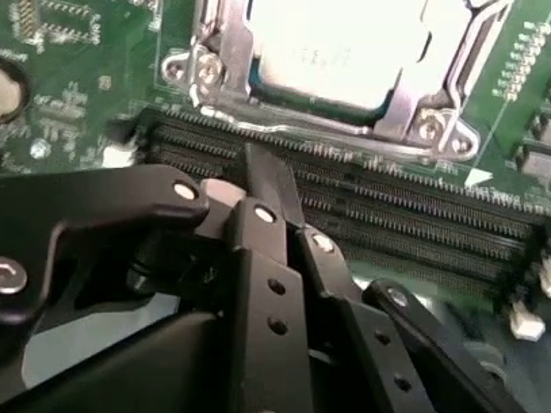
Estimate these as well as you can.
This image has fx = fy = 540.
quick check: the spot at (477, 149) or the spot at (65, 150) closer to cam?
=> spot at (477, 149)
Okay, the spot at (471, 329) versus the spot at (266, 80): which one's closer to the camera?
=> spot at (266, 80)
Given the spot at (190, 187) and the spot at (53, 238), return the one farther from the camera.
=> spot at (190, 187)
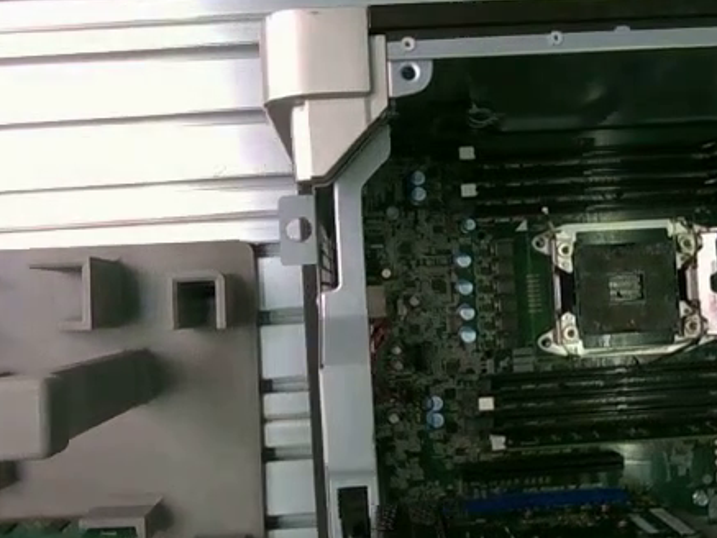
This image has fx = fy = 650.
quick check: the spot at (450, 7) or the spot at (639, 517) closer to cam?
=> spot at (450, 7)
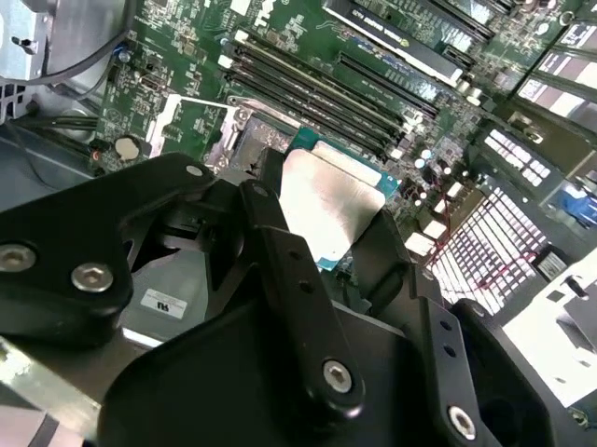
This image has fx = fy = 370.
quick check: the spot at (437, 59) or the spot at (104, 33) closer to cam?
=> spot at (437, 59)
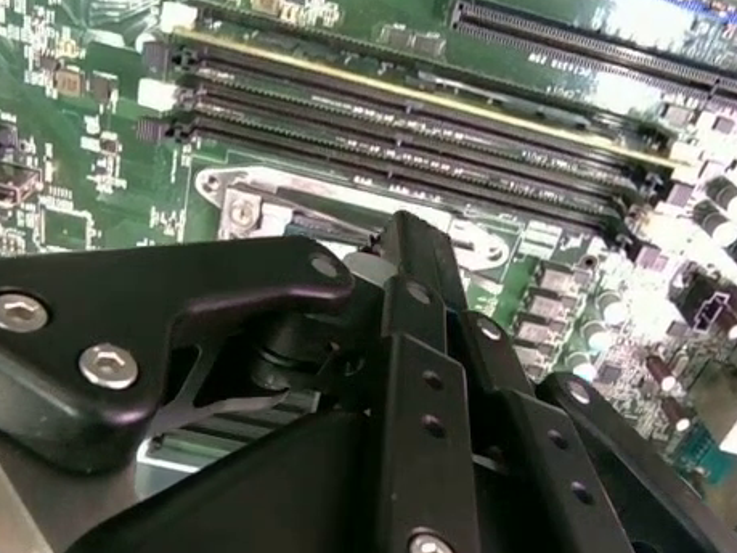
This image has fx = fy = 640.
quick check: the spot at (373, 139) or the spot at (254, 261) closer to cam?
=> spot at (254, 261)
